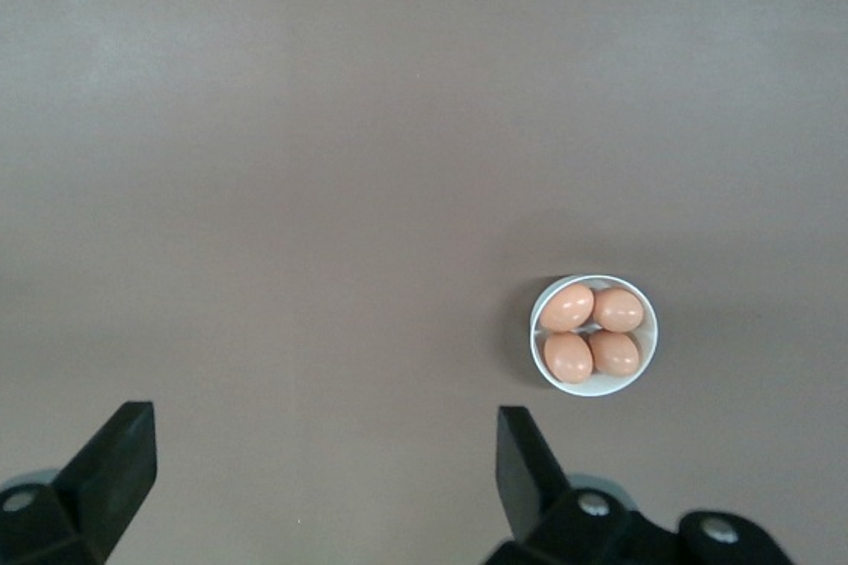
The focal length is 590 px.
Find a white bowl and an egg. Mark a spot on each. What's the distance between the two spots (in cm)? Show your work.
White bowl: pixel (601, 384), depth: about 55.2 cm
Egg: pixel (568, 357), depth: about 54.3 cm
Offset in the image plane: about 4.5 cm
Depth offset = 55.2 - 54.3 = 0.9 cm
Distance = sqrt(offset in the image plane^2 + depth offset^2) = sqrt(4.5^2 + 0.9^2) = 4.6 cm
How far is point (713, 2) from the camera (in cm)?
53.9
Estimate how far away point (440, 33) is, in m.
0.547
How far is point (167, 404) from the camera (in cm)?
60.6
